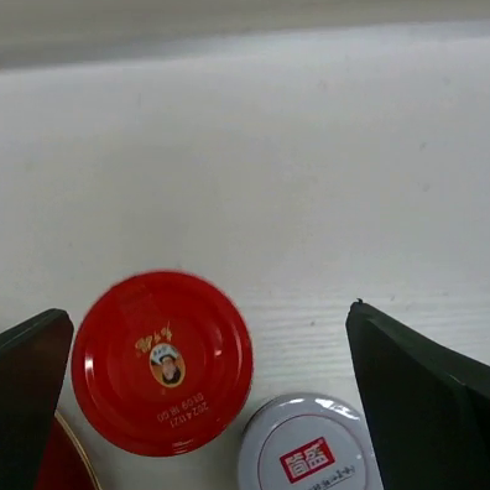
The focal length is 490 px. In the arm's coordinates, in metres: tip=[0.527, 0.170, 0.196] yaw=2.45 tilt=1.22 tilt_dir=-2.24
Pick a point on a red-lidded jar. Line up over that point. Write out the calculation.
Red-lidded jar: pixel (162, 350)
Going straight down, the gripper lands at: (215, 334)
Gap right in the image ~ -0.019 m
Gap up in the image ~ -0.005 m
Image right, in the arm's axes = (cos(yaw), sin(yaw)) = (cos(2.45), sin(2.45)) = (-0.770, 0.638)
Image up, in the arm's axes = (-sin(yaw), cos(yaw)) = (-0.638, -0.770)
Move = gap right * image right + gap up * image up = -0.019 * (-0.770, 0.638) + (-0.005) * (-0.638, -0.770) = (0.018, -0.008) m
Target = tip + move = (0.527, 0.170) + (0.018, -0.008) = (0.545, 0.162) m
Distance to move = sqrt(0.018**2 + (-0.008)**2) = 0.01970 m
Lined up to begin with (within 0.02 m)? 0.01970 < 0.02, so yes
